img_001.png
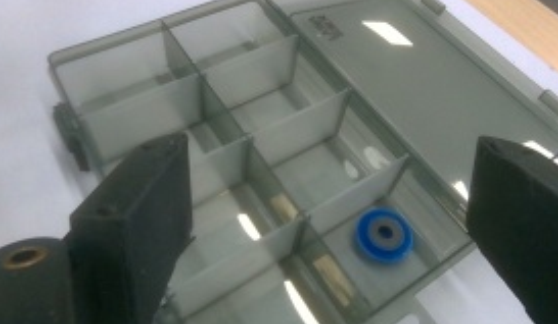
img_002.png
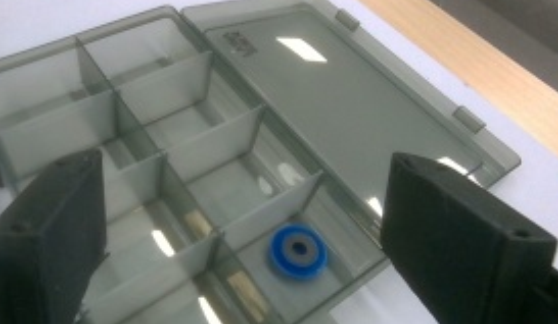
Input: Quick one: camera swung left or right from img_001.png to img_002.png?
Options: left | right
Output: right
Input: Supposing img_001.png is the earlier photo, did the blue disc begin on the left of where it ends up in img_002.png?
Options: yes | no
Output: no
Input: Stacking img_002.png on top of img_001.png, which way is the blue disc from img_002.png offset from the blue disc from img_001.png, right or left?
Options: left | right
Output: left
